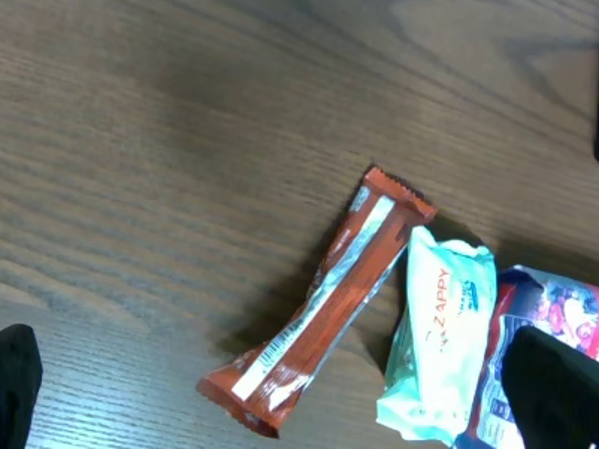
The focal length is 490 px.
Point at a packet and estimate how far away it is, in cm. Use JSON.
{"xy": [256, 387], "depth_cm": 25.4}
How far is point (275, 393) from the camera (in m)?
0.25
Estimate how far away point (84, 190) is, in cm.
28.7
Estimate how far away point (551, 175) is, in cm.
34.8
